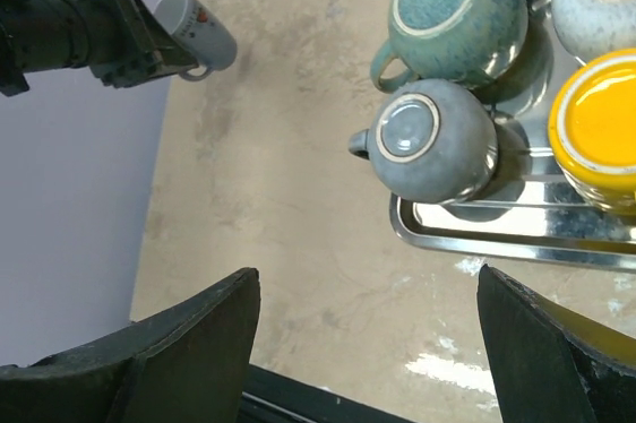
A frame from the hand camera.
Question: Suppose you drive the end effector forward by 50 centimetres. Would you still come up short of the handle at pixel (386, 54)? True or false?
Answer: false

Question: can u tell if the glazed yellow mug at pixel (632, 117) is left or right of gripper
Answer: right

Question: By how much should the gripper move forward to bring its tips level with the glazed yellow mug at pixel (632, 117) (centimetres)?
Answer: 11.8 centimetres

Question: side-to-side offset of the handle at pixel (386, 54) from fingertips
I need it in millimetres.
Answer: right 14 millimetres

